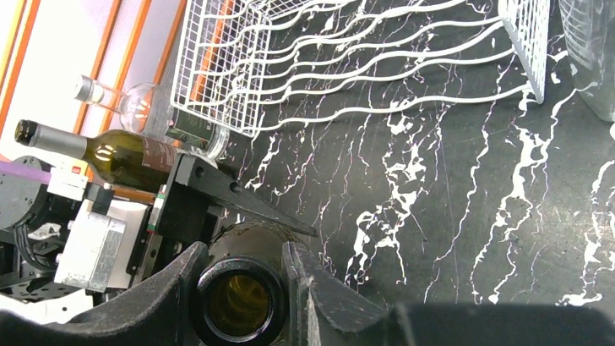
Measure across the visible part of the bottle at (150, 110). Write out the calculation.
True size: about 22.9 cm
Edge pixels: (76, 84), (227, 137)
Size in the image = sqrt((227 - 76)^2 + (137 - 84)^2) = 160 px
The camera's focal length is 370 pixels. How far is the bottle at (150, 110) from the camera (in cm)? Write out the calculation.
Depth = focal length * true size / size in the image = 370 * 22.9 / 160 = 53.0 cm
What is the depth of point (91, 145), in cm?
43.9
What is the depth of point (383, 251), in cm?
39.7
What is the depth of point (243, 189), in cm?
28.5
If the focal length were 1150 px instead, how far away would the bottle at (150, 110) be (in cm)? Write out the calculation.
Depth = focal length * true size / size in the image = 1150 * 22.9 / 160 = 164.6 cm
